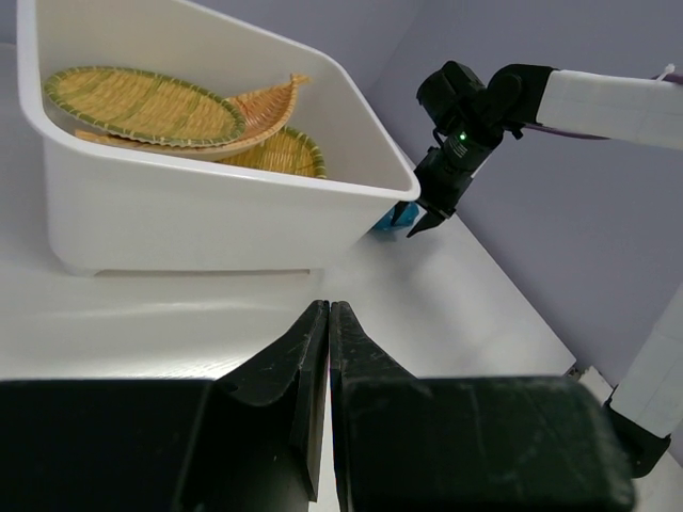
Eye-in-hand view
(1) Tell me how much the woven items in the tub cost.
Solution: I can't tell their price from the photo.
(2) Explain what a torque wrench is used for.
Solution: It tightens a nut or bolt to a specific torque.
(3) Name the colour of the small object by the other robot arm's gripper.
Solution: Blue.
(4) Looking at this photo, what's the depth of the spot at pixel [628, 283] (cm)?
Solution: 68.0 cm.
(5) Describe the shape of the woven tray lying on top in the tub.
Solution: Flat and round.
